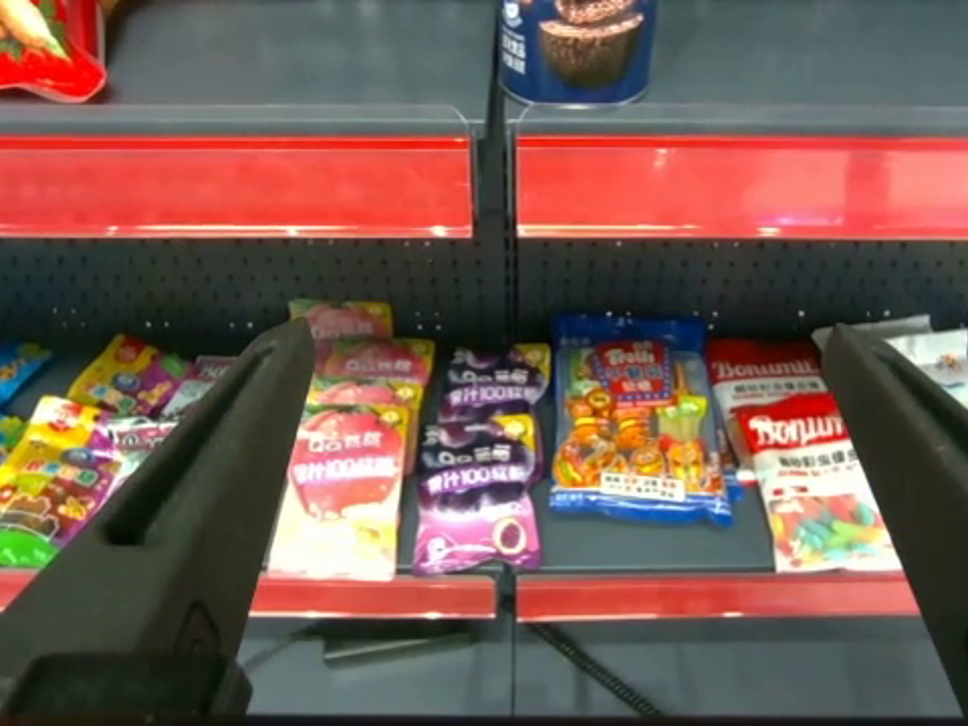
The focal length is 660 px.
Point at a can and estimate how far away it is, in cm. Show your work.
Position in the image: (575, 41)
Opposite edges: (501, 52), (650, 52)
Size in pixels = 650 − 501 = 149 px
Actual size ≈ 6.1 cm
Depth = focal length × actual size / size in pixels = 660 × 6.1 / 149 = 27.0 cm
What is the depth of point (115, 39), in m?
0.33
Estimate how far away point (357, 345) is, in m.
0.72
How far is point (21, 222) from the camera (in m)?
0.28
